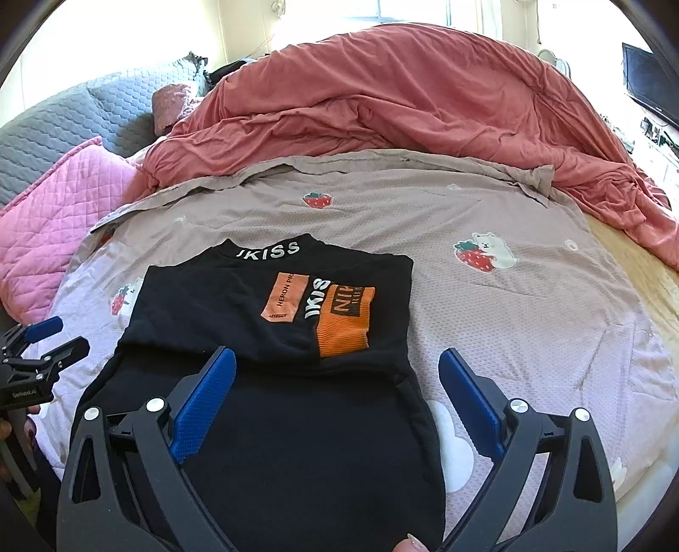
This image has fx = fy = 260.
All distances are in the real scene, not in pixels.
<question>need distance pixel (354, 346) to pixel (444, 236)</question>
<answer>That's roughly 23.4 centimeters.</answer>
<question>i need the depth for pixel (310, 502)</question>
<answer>14.6 centimeters.</answer>
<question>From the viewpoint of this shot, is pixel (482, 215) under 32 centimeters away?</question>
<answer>No.</answer>
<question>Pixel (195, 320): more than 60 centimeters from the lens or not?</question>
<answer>No.</answer>
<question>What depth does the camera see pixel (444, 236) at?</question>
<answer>About 37.1 centimeters.</answer>
